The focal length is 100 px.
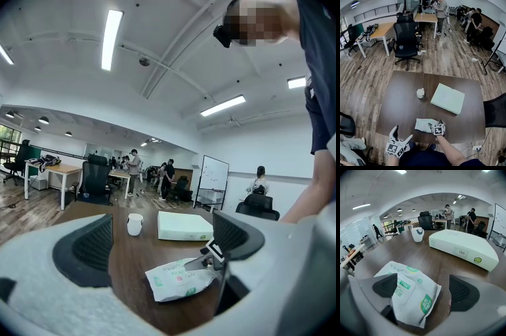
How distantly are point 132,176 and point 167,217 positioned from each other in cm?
290.8

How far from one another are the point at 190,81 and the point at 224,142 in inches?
96.07

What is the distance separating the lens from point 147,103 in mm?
2909

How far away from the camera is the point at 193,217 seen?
2.113 ft

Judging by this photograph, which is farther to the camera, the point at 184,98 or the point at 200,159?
the point at 200,159

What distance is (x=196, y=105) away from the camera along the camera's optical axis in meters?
2.939

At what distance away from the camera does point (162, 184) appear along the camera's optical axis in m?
3.657

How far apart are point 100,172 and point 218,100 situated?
11.443ft

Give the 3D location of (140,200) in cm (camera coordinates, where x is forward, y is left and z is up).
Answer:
(293.1, 86.2, -104.2)

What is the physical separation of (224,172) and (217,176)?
1.458ft

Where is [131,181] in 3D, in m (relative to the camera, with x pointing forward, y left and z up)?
(3.226, 1.239, -0.464)

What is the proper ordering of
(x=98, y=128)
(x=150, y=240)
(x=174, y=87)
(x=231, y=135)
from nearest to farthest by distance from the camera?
(x=150, y=240), (x=174, y=87), (x=231, y=135), (x=98, y=128)

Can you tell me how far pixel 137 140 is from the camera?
4.772 metres

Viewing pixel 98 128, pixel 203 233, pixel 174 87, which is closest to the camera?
pixel 203 233

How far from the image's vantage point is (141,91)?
8.926 ft

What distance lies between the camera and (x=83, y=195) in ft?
4.017

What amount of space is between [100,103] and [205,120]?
3.657 metres

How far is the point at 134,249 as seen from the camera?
1.066ft

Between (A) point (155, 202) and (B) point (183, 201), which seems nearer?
(A) point (155, 202)

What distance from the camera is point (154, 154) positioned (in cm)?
513.6

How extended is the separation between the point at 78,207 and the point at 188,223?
2.318 ft

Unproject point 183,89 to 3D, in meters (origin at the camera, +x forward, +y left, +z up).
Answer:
(2.387, -0.471, 2.243)

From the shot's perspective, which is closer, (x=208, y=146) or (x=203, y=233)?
(x=203, y=233)
